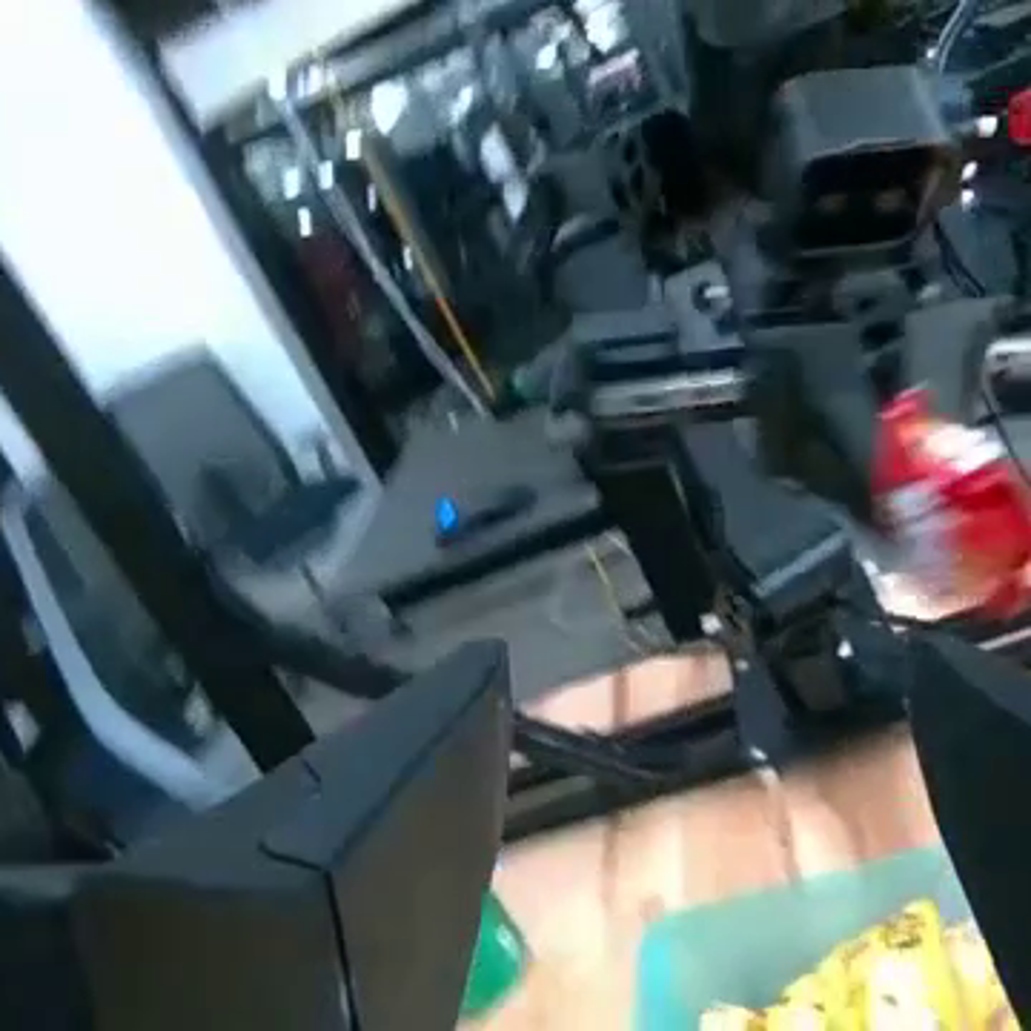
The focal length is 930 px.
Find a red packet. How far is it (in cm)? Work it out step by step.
Pixel: (966, 516)
Opposite edges: (901, 543), (1011, 467)
Apparent size = √((1011 - 901)² + (543 - 467)²) = 134 px
Actual size ≈ 3.4 cm
Depth = focal length · actual size / apparent size = 930 · 3.4 / 134 = 23.6 cm
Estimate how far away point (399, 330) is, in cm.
363.6
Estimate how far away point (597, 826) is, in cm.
65.5
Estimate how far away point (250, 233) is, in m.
3.419
